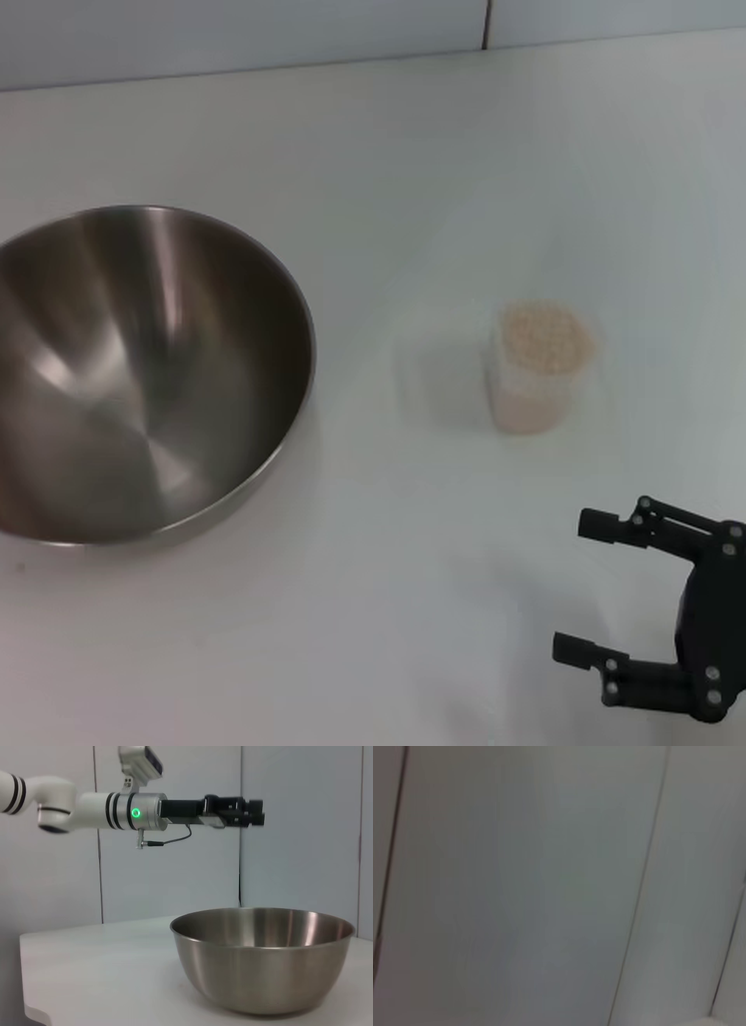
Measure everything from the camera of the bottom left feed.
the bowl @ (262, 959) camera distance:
0.353m
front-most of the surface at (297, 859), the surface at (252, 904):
the surface at (297, 859)
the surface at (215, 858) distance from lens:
1.000m
